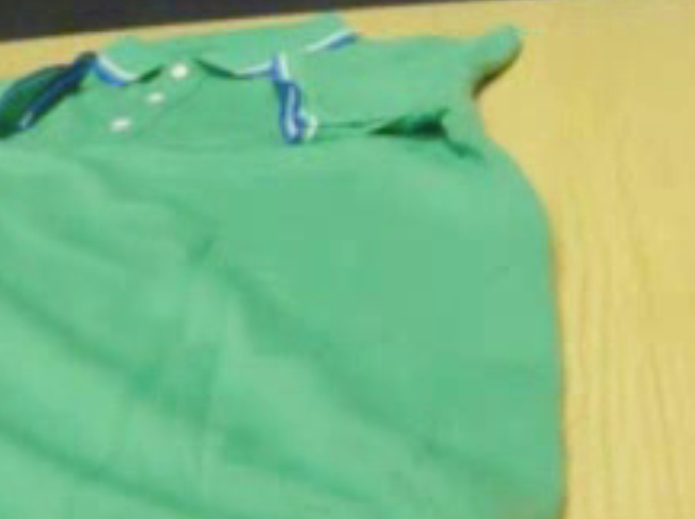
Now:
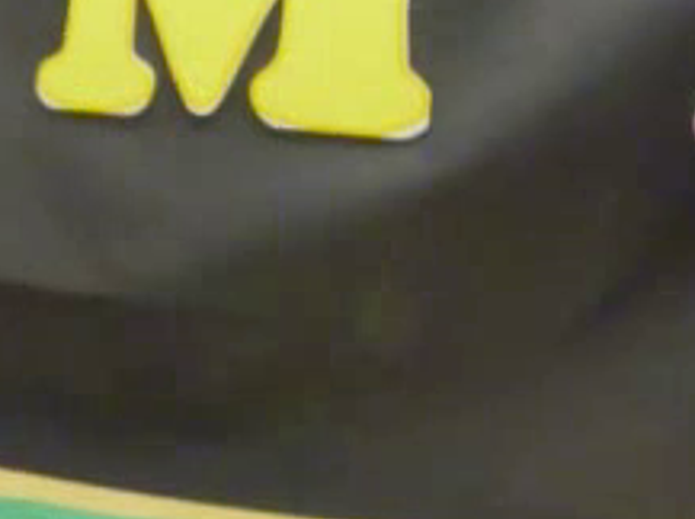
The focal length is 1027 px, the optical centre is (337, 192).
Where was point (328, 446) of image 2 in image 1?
out of view
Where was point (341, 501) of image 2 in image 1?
out of view
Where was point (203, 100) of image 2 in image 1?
out of view
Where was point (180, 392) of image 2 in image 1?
out of view
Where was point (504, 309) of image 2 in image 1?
out of view
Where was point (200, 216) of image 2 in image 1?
out of view
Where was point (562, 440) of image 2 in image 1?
out of view
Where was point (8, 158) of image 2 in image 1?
out of view
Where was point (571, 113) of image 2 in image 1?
out of view
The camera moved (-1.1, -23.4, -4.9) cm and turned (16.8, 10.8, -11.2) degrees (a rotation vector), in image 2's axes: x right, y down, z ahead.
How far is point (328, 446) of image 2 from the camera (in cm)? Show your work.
Same point in image 1: out of view, so can't triangulate
Estimated depth ≈ 85.8 cm
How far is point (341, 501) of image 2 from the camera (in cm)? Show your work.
Same point in image 1: out of view, so can't triangulate
Estimated depth ≈ 86.1 cm
